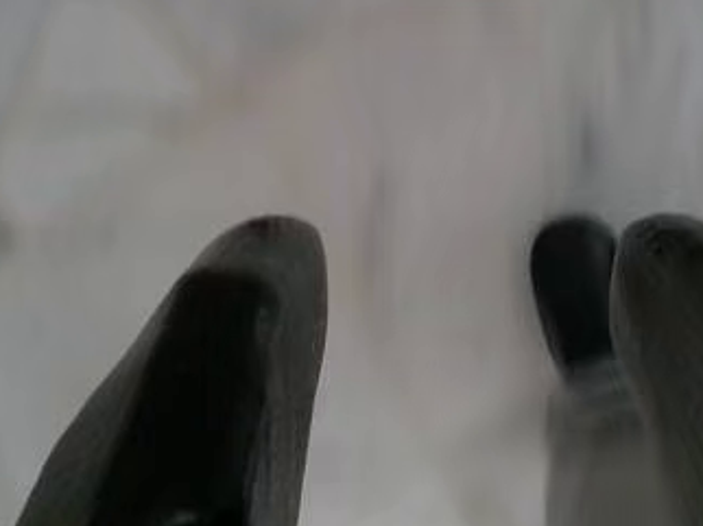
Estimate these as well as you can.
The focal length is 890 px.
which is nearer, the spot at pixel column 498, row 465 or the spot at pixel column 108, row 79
spot at pixel column 498, row 465
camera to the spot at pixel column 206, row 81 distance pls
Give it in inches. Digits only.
29.3
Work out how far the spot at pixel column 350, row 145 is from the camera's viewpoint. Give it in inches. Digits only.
27.2
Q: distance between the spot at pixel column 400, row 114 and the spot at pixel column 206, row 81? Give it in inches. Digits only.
6.9
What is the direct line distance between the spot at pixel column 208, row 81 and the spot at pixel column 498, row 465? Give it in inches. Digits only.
15.3
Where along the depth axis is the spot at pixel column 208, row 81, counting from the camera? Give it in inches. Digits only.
29.3
